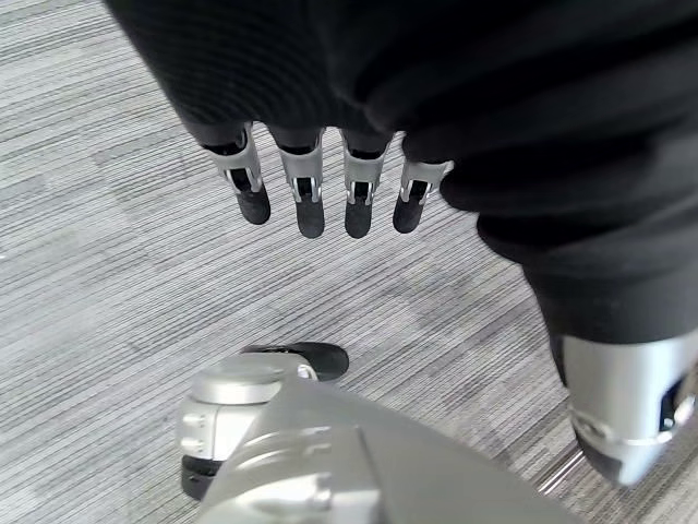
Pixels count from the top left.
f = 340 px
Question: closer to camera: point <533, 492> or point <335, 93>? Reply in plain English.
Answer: I'd say point <335, 93>.

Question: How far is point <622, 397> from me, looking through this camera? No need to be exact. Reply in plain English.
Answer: It's 7 cm away.

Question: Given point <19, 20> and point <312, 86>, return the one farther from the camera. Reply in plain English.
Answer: Point <19, 20>, it's more distant.

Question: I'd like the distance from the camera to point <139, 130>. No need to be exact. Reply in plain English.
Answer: It's about 52 cm away.

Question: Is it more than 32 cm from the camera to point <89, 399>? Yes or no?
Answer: yes

